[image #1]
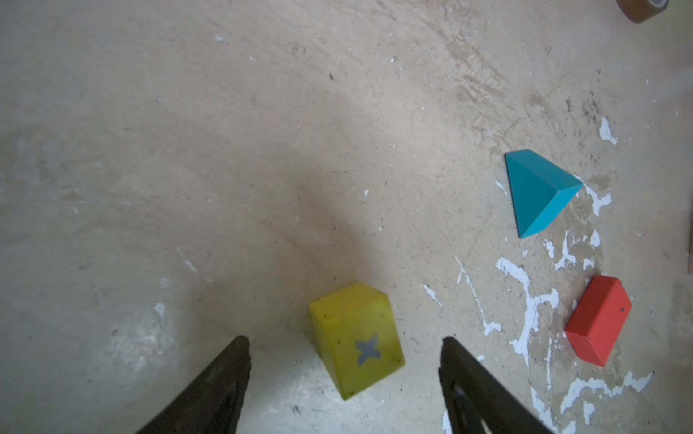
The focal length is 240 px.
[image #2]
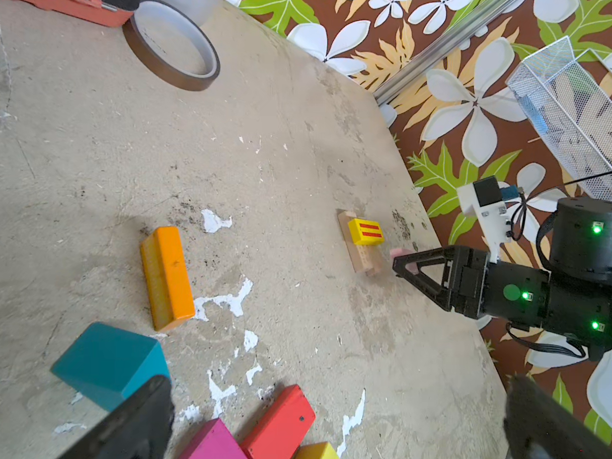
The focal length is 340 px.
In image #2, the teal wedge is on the left.
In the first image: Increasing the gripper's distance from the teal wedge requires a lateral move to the left.
